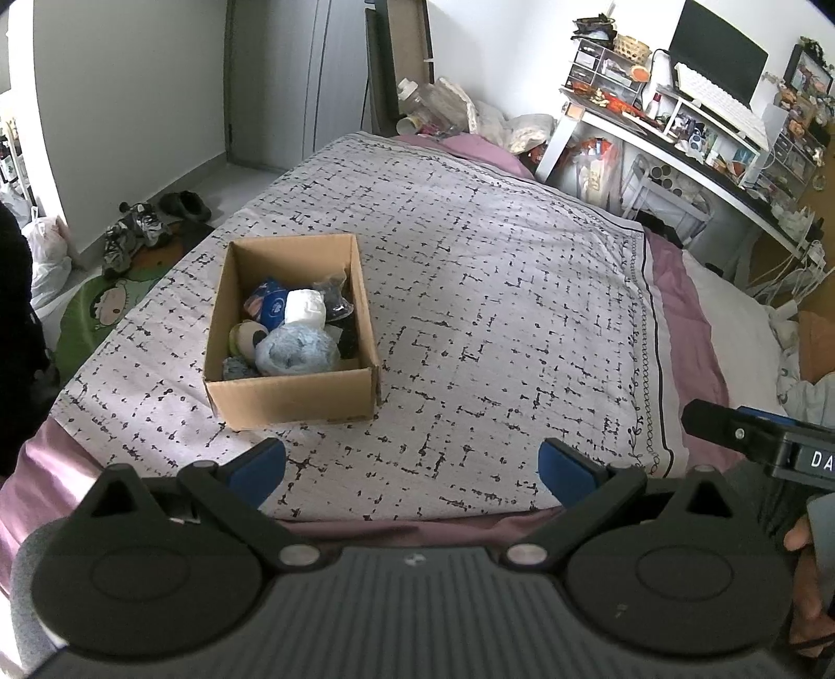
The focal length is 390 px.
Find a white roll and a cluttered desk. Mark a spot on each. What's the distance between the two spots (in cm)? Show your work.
White roll: at (306, 307), depth ≈ 39.7 cm
Cluttered desk: at (679, 131), depth ≈ 80.9 cm
Difference in the image plane ≈ 107.6 cm
Depth difference = 80.9 - 39.7 = 41.2 cm
Distance = √(difference in the image plane² + depth difference²) = √(107.6² + 41.2²) = 115.2 cm
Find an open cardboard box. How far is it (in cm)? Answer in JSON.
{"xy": [293, 402], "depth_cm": 33.3}
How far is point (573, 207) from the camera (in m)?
0.79
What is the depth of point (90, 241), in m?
1.02
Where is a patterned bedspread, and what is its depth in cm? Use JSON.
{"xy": [496, 314], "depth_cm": 51.5}
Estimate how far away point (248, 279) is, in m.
0.45
